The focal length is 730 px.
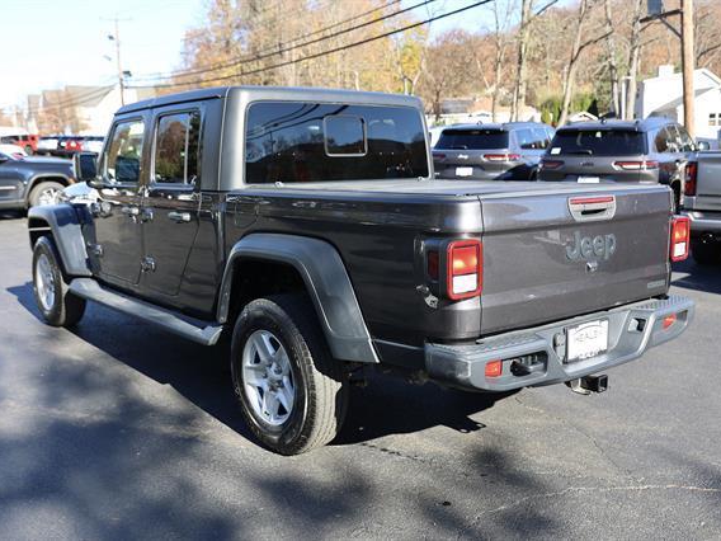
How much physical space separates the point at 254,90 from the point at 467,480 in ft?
8.23

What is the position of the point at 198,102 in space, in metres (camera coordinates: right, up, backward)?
(-1.00, 1.04, -4.48)

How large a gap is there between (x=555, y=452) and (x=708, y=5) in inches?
2278

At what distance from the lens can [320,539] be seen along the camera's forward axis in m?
3.06

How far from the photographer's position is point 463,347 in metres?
3.13

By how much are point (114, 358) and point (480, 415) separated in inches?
116

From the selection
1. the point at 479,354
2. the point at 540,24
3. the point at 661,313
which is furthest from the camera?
the point at 540,24

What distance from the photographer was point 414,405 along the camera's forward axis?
4604 mm

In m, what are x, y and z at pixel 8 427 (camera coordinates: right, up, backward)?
(-2.10, -0.93, -4.33)

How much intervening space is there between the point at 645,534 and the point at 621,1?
45.7 meters

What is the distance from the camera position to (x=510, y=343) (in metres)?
3.20

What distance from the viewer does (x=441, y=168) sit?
14.1 m

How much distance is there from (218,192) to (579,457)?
2.46 m

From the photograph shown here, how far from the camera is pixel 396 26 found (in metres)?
59.0

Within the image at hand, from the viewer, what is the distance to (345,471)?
369cm

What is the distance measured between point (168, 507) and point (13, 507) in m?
0.72

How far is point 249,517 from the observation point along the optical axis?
10.7 ft

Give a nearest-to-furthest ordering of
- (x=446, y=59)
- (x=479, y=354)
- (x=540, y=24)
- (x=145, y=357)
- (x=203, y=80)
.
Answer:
(x=479, y=354)
(x=145, y=357)
(x=540, y=24)
(x=203, y=80)
(x=446, y=59)

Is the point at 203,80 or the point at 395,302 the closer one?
the point at 395,302

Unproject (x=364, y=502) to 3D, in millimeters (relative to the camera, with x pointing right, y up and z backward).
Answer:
(21, -1076, -3373)

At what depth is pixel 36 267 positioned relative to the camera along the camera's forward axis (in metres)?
6.76

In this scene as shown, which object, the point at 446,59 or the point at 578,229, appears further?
the point at 446,59

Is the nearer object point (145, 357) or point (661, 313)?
point (661, 313)
